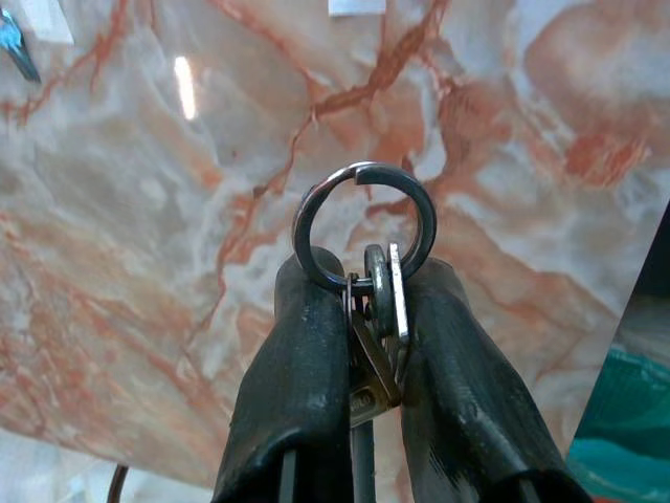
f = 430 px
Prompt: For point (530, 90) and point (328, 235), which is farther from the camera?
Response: Between point (530, 90) and point (328, 235), the more distant from the lens is point (328, 235).

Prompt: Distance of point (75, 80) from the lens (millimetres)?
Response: Point (75, 80) sits 311 mm from the camera.

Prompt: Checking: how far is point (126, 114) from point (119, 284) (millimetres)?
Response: In the real scene, point (126, 114) and point (119, 284) are separated by 182 mm, point to point.

